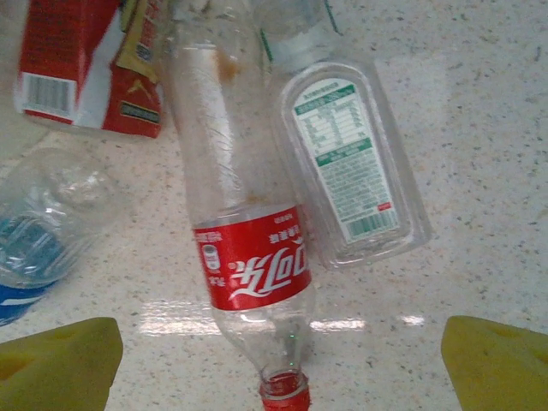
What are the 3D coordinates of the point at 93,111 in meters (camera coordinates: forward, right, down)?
(0.166, -0.090, -0.048)

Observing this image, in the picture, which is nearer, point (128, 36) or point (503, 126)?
point (128, 36)

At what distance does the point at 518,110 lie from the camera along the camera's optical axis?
19.5 cm

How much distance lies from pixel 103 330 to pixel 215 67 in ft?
0.468

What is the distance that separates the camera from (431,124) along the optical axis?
204 mm

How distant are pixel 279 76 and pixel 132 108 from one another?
0.083 meters

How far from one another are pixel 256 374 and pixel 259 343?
2.85 inches

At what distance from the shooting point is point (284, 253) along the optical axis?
0.175m

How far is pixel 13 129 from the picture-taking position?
0.703ft

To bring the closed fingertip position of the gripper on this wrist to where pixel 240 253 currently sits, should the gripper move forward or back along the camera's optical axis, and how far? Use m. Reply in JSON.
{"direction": "forward", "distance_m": 0.076}

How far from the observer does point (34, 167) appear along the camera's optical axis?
192 mm

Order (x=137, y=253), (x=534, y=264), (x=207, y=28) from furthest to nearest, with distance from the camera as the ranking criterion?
(x=137, y=253), (x=534, y=264), (x=207, y=28)

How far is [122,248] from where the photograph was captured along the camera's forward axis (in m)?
0.248

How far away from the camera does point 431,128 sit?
0.204 m

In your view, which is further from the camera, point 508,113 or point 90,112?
point 508,113

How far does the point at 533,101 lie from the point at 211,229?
0.199 m

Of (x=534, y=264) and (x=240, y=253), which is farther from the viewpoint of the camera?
(x=534, y=264)

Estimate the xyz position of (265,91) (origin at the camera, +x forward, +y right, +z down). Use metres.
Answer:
(0.182, -0.006, -0.064)

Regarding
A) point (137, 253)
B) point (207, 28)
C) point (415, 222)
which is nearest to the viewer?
point (415, 222)

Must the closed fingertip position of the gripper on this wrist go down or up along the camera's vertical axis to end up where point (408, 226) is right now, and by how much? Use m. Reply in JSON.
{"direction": "up", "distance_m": 0.026}

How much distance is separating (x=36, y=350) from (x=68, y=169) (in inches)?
6.80

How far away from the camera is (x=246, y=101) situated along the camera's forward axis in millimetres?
179

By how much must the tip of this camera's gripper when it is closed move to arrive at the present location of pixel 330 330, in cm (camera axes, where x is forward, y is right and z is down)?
(13.7, 3.6, 4.9)

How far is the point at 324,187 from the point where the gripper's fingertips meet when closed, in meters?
0.084

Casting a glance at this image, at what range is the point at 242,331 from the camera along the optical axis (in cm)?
18.3

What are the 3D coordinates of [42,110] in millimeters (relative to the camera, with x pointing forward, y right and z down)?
(167, -117, -50)

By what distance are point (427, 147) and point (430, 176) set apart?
0.018 m
